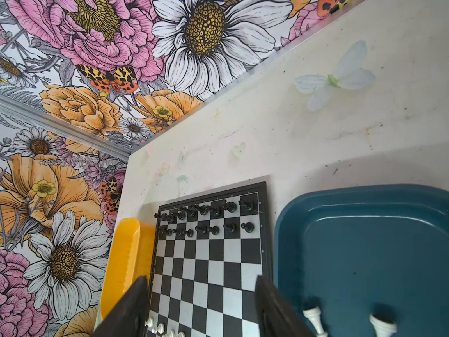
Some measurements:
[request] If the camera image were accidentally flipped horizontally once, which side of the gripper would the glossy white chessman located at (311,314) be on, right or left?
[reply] left
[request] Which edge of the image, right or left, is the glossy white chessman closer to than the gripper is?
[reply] right
